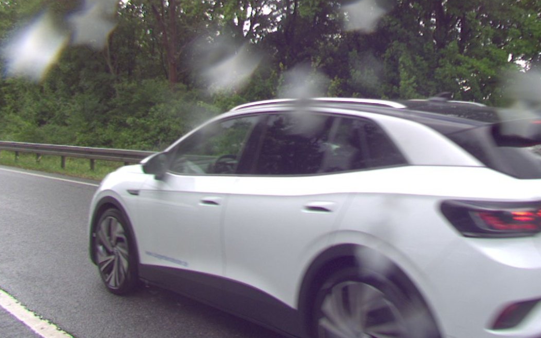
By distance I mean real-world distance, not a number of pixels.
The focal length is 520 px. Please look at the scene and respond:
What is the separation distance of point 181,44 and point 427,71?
51.2ft

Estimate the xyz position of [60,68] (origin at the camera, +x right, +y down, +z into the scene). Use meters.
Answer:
(-9.77, -4.64, 25.56)

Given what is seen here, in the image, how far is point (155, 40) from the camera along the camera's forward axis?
2468 cm

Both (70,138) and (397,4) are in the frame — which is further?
(70,138)

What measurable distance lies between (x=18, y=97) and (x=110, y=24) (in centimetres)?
1248

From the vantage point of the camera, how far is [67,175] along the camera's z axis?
14910mm

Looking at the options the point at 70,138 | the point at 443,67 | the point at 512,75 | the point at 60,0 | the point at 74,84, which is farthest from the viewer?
the point at 74,84

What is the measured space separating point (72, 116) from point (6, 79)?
12250mm

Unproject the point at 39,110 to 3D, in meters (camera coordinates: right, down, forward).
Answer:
(-11.01, -2.81, 26.53)

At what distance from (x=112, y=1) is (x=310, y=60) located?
43.9ft

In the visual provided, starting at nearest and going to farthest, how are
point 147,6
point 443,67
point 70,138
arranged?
point 443,67, point 70,138, point 147,6

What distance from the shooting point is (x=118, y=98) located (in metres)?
22.4

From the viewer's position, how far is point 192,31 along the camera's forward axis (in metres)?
22.4

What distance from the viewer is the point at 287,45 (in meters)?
15.3

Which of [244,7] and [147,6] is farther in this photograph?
[147,6]

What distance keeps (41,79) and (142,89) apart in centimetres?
772

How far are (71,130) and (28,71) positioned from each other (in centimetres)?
1020

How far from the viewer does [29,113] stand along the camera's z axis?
27.2m

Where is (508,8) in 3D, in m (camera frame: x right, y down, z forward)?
(5.32, -3.47, 10.68)

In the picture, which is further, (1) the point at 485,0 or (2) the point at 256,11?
(2) the point at 256,11

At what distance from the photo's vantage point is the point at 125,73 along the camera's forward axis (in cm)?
2780

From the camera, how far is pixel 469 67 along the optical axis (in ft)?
35.0

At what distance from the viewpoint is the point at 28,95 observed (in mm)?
27696
